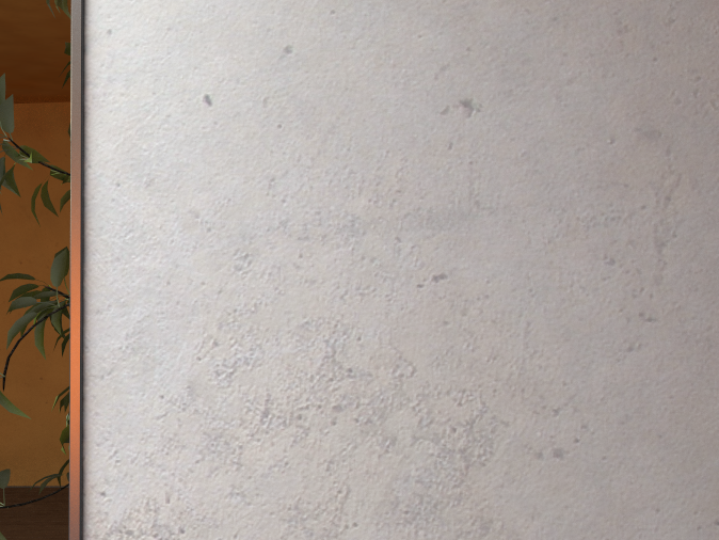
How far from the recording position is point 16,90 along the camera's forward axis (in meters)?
6.91

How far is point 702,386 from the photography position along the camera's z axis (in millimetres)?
1527

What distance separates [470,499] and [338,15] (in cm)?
82

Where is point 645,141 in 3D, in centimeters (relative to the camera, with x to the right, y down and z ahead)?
(46, -21, 154)

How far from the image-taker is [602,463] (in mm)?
1528

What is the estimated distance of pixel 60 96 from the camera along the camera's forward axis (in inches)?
282

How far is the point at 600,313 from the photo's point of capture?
154 cm

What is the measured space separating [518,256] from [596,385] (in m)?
0.24

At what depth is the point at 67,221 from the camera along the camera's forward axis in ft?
24.1

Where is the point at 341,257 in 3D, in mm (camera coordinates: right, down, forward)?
(-29, -20, 1551)

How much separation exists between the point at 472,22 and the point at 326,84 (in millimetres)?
260

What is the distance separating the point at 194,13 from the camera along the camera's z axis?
5.15 feet

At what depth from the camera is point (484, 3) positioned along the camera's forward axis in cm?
155

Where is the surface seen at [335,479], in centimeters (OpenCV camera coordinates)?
(-4, 34, 154)

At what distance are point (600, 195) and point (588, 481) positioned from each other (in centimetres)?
45

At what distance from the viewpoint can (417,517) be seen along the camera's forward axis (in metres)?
1.53

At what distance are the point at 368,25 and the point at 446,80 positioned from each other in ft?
0.52

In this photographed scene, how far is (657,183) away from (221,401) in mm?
789
